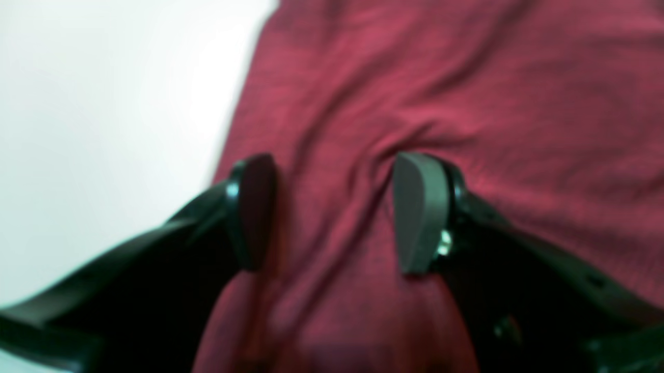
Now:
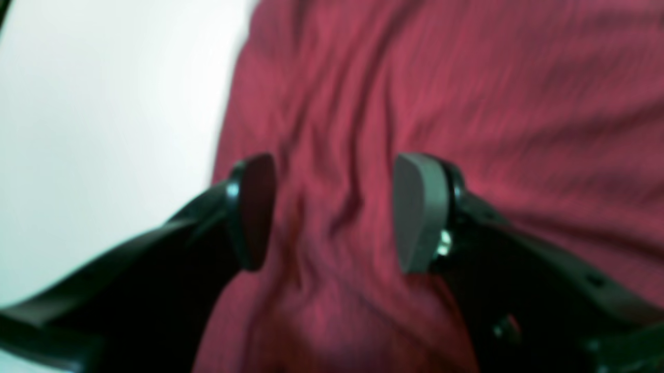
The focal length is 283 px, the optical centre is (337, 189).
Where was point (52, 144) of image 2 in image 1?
out of view
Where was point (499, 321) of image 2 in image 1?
on the gripper
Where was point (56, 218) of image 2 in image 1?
out of view
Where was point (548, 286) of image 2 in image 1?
on the gripper
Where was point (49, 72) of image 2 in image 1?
out of view
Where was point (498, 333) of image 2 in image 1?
on the gripper
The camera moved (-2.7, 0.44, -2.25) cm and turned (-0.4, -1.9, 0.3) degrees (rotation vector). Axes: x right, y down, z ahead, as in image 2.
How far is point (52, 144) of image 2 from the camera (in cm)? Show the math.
Same point in image 1: out of view, so can't triangulate
Depth ≈ 21.2 cm
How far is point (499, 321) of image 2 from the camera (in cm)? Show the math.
Same point in image 1: it moves with the camera, so can't triangulate
Depth ≈ 6.9 cm
